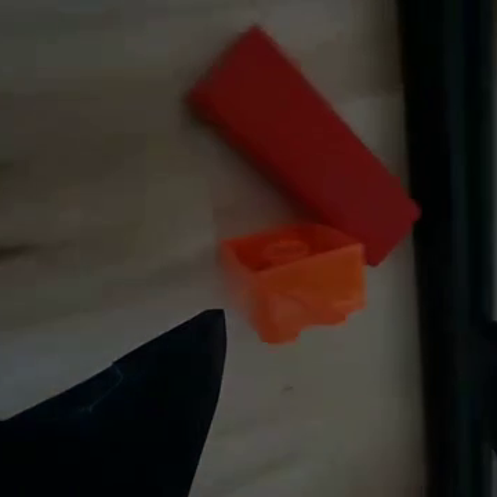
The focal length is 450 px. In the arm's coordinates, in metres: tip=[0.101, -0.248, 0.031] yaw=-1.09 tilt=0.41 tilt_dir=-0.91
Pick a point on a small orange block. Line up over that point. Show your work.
Small orange block: pixel (293, 264)
Spot straight below the gripper: (327, 309)
Offset right in the image ~ -0.010 m
Offset up in the image ~ 0.013 m
Image right, in the arm's axes = (cos(yaw), sin(yaw)) = (cos(-1.09), sin(-1.09)) = (0.462, -0.887)
Image up, in the arm's axes = (-sin(yaw), cos(yaw)) = (0.887, 0.462)
Move = offset right * image right + offset up * image up = -0.010 * (0.462, -0.887) + 0.013 * (0.887, 0.462) = (0.007, 0.015) m
Target = tip + move = (0.101, -0.248) + (0.007, 0.015) = (0.108, -0.233) m
Distance to move = sqrt(0.007**2 + 0.015**2) = 0.017 m
Lined up before the move (within 0.02 m)? 0.017 < 0.02, so yes
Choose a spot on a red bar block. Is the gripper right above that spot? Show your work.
Red bar block: pixel (253, 97)
Spot straight below the gripper: (327, 309)
Offset right in the image ~ -0.014 m
Offset up in the image ~ 0.053 m
Image right, in the arm's axes = (cos(yaw), sin(yaw)) = (cos(-1.09), sin(-1.09)) = (0.462, -0.887)
Image up, in the arm's axes = (-sin(yaw), cos(yaw)) = (0.887, 0.462)
Move = offset right * image right + offset up * image up = -0.014 * (0.462, -0.887) + 0.053 * (0.887, 0.462) = (0.041, 0.037) m
Target = tip + move = (0.101, -0.248) + (0.041, 0.037) = (0.142, -0.211) m
Distance to move = sqrt(0.041**2 + 0.037**2) = 0.055 m
Lined up (within 0.02 m)? 0.055 >= 0.02, so no
